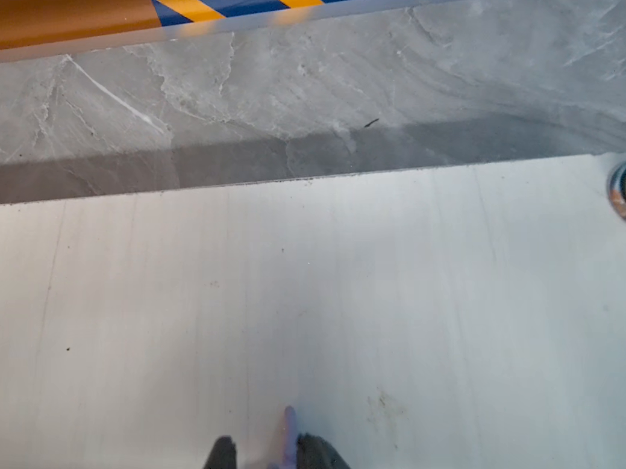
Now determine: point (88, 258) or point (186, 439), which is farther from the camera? point (88, 258)
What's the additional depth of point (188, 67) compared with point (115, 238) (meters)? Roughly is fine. 0.12
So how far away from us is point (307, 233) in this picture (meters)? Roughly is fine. 0.17
